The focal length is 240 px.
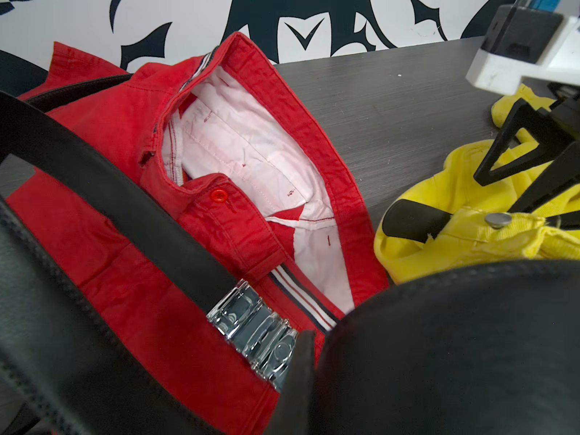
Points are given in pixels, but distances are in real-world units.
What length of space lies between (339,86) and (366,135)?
0.146m

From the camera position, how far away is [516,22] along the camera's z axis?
0.134m

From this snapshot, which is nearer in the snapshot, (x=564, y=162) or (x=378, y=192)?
(x=564, y=162)

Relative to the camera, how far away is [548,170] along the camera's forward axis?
150 millimetres

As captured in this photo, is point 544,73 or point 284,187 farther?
point 284,187

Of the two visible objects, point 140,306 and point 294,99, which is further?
point 294,99

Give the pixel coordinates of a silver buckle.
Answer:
[253,331]

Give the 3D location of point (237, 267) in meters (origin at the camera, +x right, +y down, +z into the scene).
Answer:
(-0.046, 0.042, 0.227)

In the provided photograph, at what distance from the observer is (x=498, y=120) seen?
37.7 centimetres

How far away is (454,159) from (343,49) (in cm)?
39.4

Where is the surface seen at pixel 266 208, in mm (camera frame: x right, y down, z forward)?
(-24, -10, 276)

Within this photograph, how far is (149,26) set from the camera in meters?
0.431

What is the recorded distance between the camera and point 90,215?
214mm

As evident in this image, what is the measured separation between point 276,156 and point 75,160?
17.3 cm

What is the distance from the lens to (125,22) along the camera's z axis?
16.59 inches

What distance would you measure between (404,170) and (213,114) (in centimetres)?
26.5

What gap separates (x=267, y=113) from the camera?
279 millimetres

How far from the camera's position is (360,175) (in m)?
0.339
